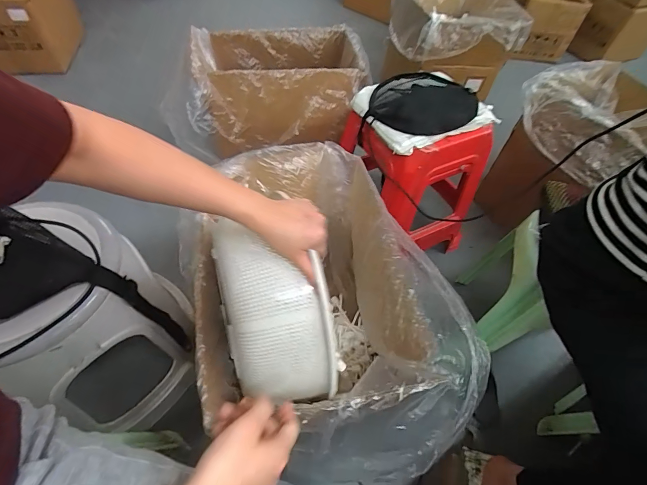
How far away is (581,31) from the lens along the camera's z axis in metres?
1.96

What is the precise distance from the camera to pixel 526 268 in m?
0.73

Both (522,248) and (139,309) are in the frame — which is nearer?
(139,309)

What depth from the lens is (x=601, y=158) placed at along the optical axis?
2.930ft

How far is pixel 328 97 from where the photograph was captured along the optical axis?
1.02 metres

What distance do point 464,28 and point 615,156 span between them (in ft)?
2.08

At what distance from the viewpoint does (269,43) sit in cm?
110.4

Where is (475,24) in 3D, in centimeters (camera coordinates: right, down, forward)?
(48.9, -69.9, 114.9)

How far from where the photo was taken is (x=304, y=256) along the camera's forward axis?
0.45 meters

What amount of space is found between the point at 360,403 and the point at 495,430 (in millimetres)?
769

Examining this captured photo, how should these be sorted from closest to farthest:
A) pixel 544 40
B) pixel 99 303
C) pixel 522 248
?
1. pixel 99 303
2. pixel 522 248
3. pixel 544 40

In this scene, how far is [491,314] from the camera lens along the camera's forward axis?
0.78 meters

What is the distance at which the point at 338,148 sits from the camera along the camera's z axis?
0.76m

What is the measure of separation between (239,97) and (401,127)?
1.492ft

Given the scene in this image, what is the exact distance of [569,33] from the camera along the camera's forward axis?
6.079 feet

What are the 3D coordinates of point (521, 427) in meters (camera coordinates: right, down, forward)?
(0.547, 0.511, 0.989)

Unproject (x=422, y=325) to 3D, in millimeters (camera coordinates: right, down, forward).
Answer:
(146, 122, 528)

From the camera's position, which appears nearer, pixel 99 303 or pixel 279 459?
pixel 279 459

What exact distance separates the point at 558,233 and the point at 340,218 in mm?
412

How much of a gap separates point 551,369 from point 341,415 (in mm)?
832

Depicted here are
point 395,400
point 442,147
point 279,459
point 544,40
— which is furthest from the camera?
point 544,40

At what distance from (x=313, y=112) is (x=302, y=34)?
0.28 metres

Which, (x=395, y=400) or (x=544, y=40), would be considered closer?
(x=395, y=400)
